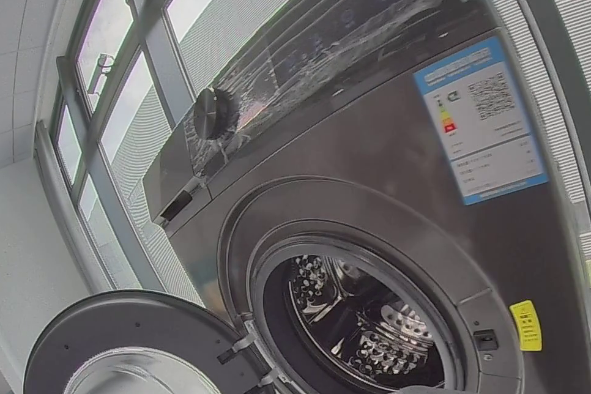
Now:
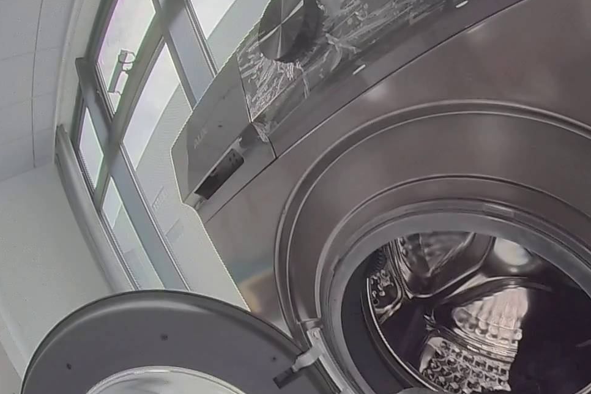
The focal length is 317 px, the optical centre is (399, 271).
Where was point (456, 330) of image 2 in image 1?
[383, 324]
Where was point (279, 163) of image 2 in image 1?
[215, 203]
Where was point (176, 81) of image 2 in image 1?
[150, 83]
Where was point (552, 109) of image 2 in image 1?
[361, 182]
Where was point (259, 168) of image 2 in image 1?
[202, 205]
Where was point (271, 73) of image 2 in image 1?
[203, 144]
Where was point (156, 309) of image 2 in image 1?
[130, 304]
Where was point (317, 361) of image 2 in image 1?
[251, 344]
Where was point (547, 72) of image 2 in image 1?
[356, 158]
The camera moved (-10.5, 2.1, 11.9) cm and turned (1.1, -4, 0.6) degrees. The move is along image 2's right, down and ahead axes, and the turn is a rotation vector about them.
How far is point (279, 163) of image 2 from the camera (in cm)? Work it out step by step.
Same point in image 1: (215, 203)
Lens distortion: too large to triangulate
Estimated depth ≈ 27.8 cm
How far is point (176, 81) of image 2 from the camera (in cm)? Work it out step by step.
Same point in image 1: (150, 83)
Lens distortion: too large to triangulate
Estimated depth ≈ 132.0 cm
